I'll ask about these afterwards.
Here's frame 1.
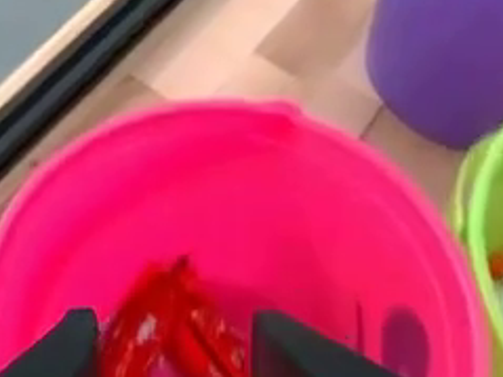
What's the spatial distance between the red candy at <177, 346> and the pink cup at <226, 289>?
Approx. 3.3 cm.
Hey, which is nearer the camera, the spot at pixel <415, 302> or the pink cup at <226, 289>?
The spot at pixel <415, 302>.
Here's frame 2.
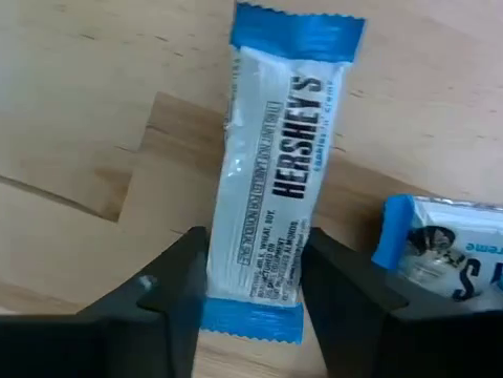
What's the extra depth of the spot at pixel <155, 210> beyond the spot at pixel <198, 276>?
Approx. 2.4 cm.
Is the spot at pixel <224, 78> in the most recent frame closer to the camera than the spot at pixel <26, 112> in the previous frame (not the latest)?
Yes.
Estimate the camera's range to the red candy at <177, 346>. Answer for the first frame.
Approx. 28.6 cm.
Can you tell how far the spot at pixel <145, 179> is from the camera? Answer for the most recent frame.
Approx. 10.5 cm.
